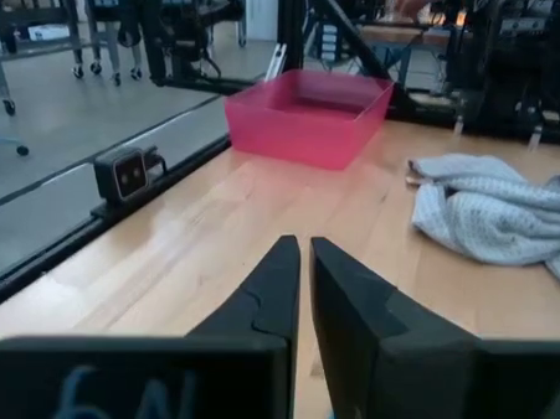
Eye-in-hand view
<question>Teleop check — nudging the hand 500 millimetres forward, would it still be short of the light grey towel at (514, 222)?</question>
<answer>No.</answer>
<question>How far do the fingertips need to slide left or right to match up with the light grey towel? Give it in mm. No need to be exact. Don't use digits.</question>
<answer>Two hundred twenty-four millimetres to the right.</answer>
